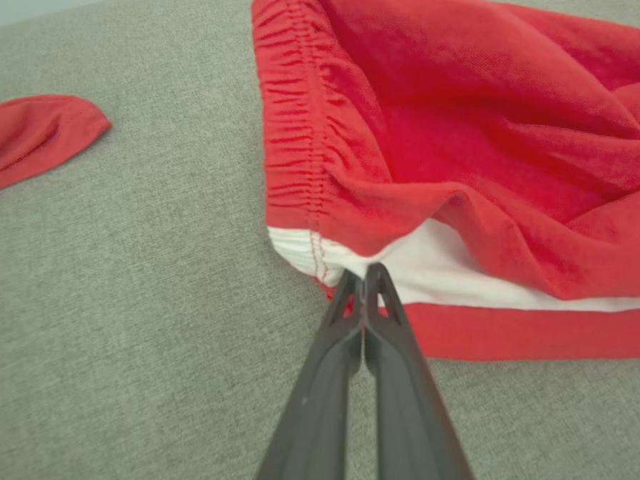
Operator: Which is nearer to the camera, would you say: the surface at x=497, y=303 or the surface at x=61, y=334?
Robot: The surface at x=497, y=303, by the look of it.
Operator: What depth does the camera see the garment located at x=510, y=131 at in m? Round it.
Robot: 0.12 metres.
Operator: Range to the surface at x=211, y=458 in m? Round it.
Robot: The depth is 0.12 metres.
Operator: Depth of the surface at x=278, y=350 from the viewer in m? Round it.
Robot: Roughly 0.13 metres from the viewpoint.
